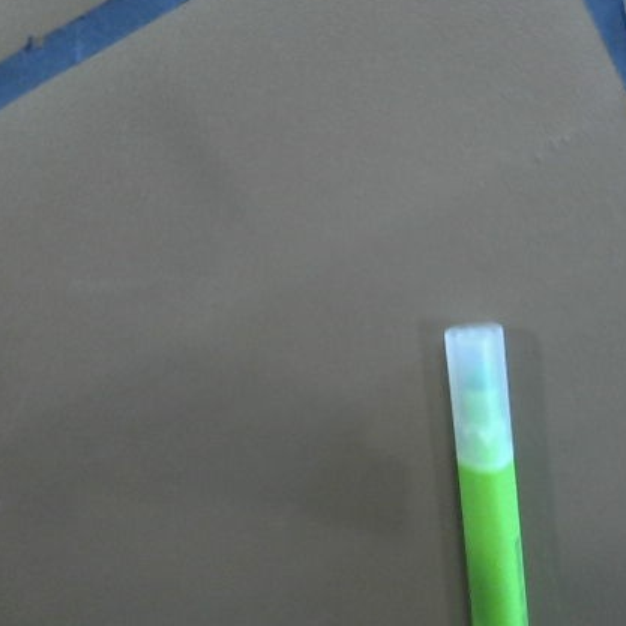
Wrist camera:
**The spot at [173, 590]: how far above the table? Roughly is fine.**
0 cm

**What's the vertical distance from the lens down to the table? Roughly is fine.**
19 cm

